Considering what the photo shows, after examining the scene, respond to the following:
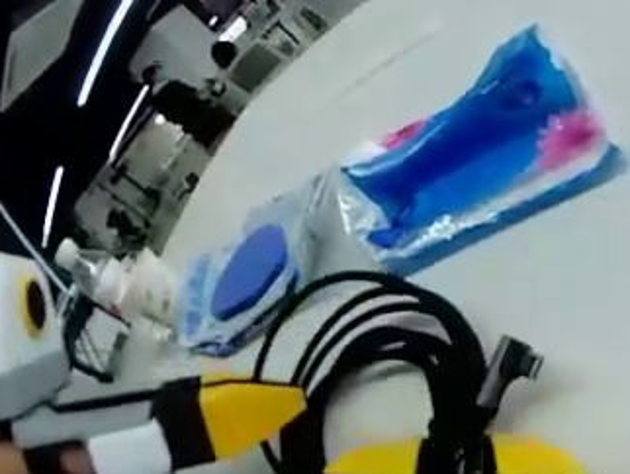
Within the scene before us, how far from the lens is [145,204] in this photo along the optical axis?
5.265m

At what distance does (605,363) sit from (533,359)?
0.078 ft

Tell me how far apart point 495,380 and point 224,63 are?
316.4 cm

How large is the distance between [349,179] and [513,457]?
6.87 inches

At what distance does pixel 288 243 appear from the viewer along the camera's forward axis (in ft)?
0.979

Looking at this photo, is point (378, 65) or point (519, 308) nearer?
point (519, 308)

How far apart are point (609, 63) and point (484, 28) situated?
0.541 ft

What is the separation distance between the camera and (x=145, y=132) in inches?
202.01

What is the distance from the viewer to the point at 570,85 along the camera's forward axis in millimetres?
152

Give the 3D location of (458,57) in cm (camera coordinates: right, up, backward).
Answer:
(10.8, 14.9, -29.8)

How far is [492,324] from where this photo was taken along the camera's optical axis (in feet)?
0.455

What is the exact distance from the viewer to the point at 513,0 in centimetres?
29.6

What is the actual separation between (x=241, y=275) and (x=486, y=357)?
242 mm

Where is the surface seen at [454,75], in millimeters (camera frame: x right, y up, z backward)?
(99, 125, -282)

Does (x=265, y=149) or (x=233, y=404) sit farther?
(x=265, y=149)

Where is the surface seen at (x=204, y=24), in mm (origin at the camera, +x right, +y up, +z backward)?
(-1802, 2948, -5213)

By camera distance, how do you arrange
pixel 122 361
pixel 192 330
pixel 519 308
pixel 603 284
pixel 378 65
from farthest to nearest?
pixel 122 361 → pixel 378 65 → pixel 192 330 → pixel 519 308 → pixel 603 284

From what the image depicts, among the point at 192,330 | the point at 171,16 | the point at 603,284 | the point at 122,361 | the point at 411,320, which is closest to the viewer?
the point at 603,284

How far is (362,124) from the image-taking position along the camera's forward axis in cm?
36.1

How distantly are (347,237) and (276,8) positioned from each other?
12.320ft

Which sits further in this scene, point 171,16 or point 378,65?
point 171,16

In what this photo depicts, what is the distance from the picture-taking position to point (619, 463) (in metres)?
0.075

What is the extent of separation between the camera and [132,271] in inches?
18.76
